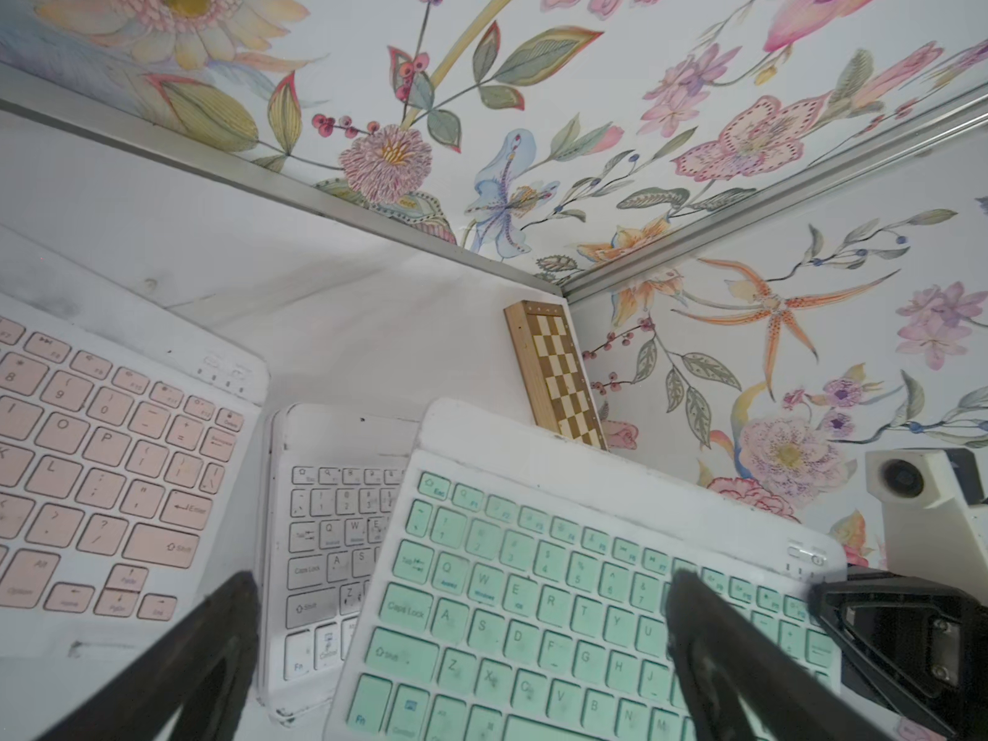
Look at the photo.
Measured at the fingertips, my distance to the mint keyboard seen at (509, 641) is 8 cm.
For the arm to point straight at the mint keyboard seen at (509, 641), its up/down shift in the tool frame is 8 cm down.
